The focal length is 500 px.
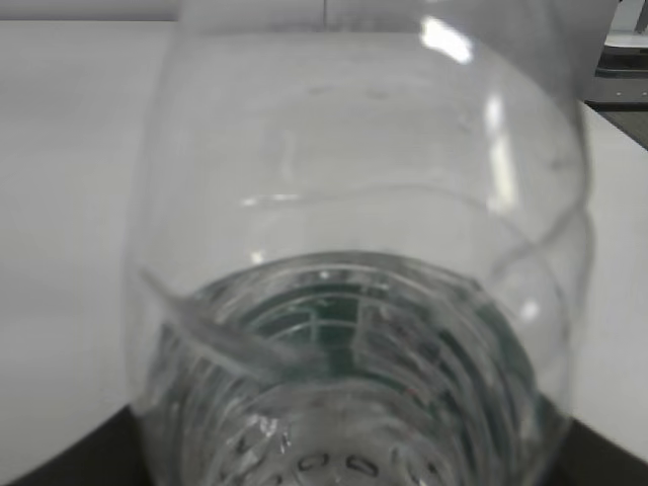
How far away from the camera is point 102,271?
0.23m

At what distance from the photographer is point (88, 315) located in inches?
8.03

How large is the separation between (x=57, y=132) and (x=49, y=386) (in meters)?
0.21

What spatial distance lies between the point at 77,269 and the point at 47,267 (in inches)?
0.56

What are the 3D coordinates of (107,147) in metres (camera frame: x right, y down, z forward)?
(-0.136, -0.050, 0.315)

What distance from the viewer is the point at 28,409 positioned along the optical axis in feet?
0.55

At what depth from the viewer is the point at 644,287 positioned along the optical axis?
8.47 inches

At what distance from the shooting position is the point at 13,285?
21.8 centimetres

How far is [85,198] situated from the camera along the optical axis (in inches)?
10.66

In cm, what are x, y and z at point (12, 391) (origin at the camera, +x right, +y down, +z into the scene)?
(-10.8, 5.7, 17.5)

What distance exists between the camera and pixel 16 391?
0.17 metres

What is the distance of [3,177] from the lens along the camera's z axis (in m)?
0.29

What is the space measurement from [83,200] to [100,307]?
8.6cm

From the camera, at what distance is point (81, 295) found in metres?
0.21

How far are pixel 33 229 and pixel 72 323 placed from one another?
0.08 meters

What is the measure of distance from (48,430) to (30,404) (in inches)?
0.54

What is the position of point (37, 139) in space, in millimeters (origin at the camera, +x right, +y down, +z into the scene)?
(-184, -56, 323)
